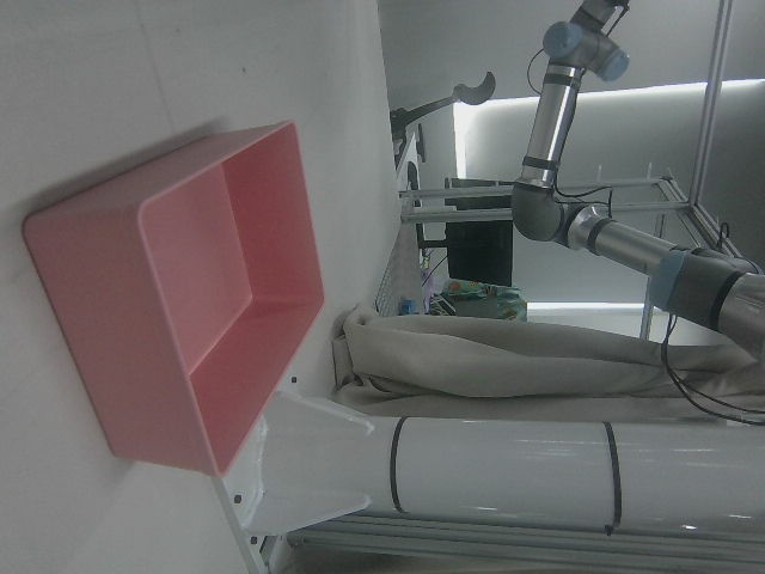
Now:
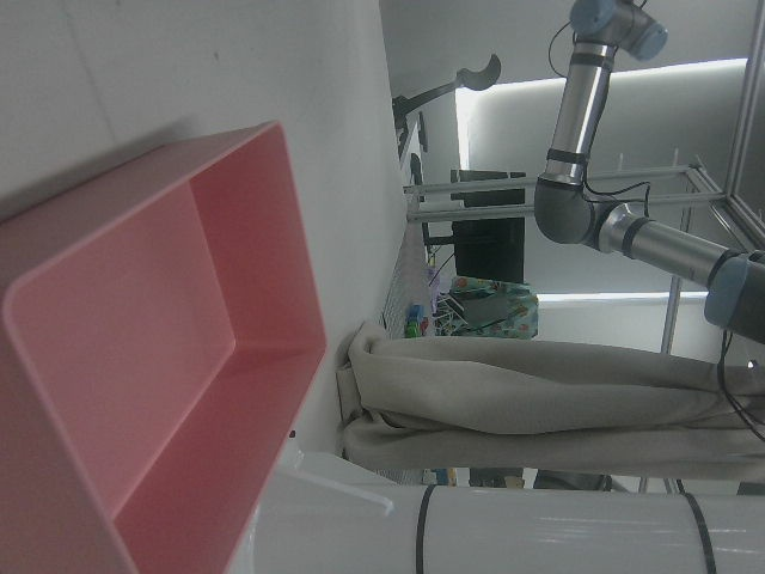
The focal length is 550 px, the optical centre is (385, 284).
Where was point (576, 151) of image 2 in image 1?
[548, 158]
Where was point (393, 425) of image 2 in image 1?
[380, 389]
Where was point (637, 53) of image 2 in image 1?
[603, 74]
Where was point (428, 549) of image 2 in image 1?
[400, 458]
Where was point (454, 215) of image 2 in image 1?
[445, 217]
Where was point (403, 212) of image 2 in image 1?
[397, 212]
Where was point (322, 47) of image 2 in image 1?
[327, 63]
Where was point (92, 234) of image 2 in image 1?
[180, 182]
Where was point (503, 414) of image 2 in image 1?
[474, 379]
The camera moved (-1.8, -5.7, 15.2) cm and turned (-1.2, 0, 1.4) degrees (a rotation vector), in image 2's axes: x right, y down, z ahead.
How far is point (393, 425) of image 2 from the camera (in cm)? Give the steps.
Same point in image 1: (380, 389)
Lens distortion: small
Corrected for the turn = (380, 389) rotated by (1.2, 0, -1.4) degrees = (382, 377)
Shift in y = 377 − 425 = -48 px
Pixels from centre = 377 − 284 = 93 px
Depth = (focal length × move down − pixels from centre × move ahead) / shift = (550 × (-5.7) − 93 × 15.2) / (-48) = (-3135 − 1413.6) / (-48) = -4548.6 / (-48) = 94.8 cm
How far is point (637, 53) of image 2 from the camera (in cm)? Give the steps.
Same point in image 1: (603, 74)
Lens distortion: small
Corrected for the turn = (603, 74) rotated by (1.2, 0, -1.4) degrees = (599, 55)
Shift in x = 599 − 637 = -38 px
Pixels from centre = 599 − 385 = 214 px
Depth = (focal length × move right − pixels from centre × move ahead) / shift = (550 × (-1.8) − 214 × 15.2) / (-38) = (-990 − 3252.8) / (-38) = -4242.8 / (-38) = 111.7 cm
